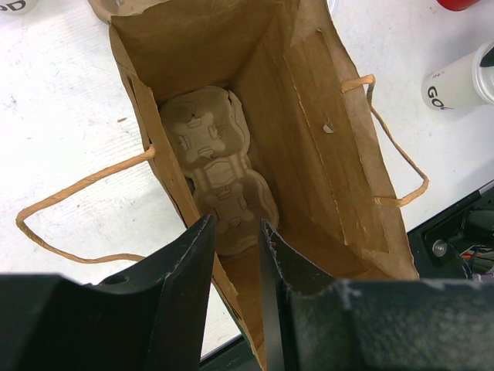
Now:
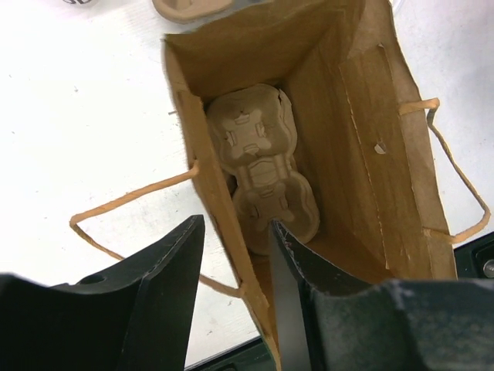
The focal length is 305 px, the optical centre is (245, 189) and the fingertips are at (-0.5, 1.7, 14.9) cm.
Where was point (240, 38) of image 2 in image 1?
[186, 26]
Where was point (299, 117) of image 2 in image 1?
[249, 116]
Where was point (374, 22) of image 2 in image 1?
[311, 9]
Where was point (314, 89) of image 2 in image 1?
[259, 84]
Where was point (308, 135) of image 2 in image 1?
[260, 132]
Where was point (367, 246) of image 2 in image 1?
[325, 228]
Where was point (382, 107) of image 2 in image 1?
[326, 88]
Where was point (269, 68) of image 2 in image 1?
[217, 68]
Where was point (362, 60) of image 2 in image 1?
[304, 46]
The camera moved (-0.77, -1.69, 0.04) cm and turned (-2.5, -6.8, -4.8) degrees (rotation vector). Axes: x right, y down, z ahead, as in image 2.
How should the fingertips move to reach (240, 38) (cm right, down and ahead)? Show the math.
In image 1: (186, 26)
Lens distortion: small
Without the rotation = (186, 26) rotated by (2.5, 6.8, 4.8) degrees = (236, 8)
Disparity in y = 8 − 38 = -30 px
Pixels from centre = 8 − 189 = -181 px
Depth = (focal length × move down − pixels from centre × move ahead) / disparity = (305 × (-1.69) − (-181) × 0.04) / (-30) = (-515.45 − (-7.24)) / (-30) = -508.21 / (-30) = 16.9 cm
Right of the camera = (x − centre x) × depth / focal length = (240 − 245) × 16.9 / 305 = -0.3 cm
Down from the camera = (y − centre y) × depth / focal length = (38 − 189) × 16.9 / 305 = -8.4 cm
Offset = (right, down, depth) − fingertips = (-0.3, -8.4, 16.9) − (-0.5, 1.7, 14.9) = (0.2, -10.1, 2.0) cm
Would closing now pinch that exact spot? no
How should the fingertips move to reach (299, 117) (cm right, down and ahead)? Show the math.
In image 1: (249, 116)
Lens distortion: small
Without the rotation = (249, 116) rotated by (2.5, 6.8, 4.8) degrees = (292, 103)
Disparity in y = 103 − 117 = -14 px
Pixels from centre = 103 − 189 = -86 px
Depth = (focal length × move down − pixels from centre × move ahead) / disparity = (305 × (-1.69) − (-86) × 0.04) / (-14) = (-515.45 − (-3.44)) / (-14) = -512.01 / (-14) = 36.6 cm
Right of the camera = (x − centre x) × depth / focal length = (299 − 245) × 36.6 / 305 = 6.5 cm
Down from the camera = (y − centre y) × depth / focal length = (117 − 189) × 36.6 / 305 = -8.6 cm
Offset = (right, down, depth) − fingertips = (6.5, -8.6, 36.6) − (-0.5, 1.7, 14.9) = (7.0, -10.3, 21.7) cm
Would closing now pinch that exact spot? no
